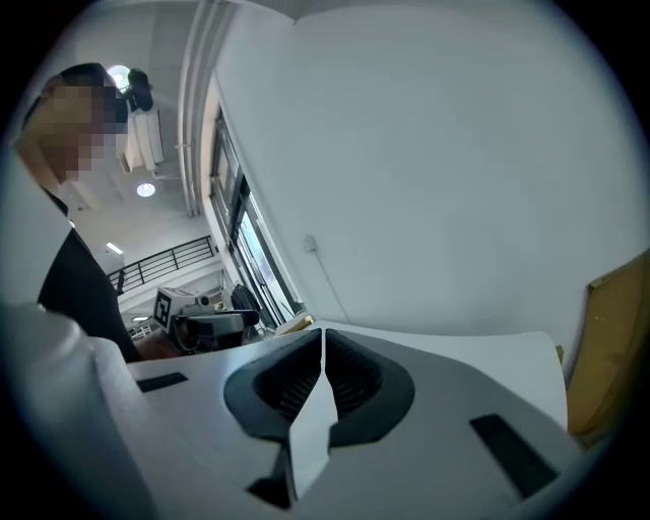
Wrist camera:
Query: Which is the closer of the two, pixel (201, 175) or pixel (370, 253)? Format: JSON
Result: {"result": "pixel (370, 253)"}
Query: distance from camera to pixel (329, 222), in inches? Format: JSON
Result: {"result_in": 27.9}
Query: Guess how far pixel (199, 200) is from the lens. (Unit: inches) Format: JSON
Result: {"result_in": 153.8}
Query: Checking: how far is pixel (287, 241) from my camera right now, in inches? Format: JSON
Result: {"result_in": 39.7}
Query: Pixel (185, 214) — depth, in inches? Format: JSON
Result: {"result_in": 163.9}
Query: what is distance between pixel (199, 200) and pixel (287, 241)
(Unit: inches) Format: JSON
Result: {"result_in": 199.8}
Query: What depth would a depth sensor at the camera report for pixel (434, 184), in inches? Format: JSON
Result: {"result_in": 14.6}
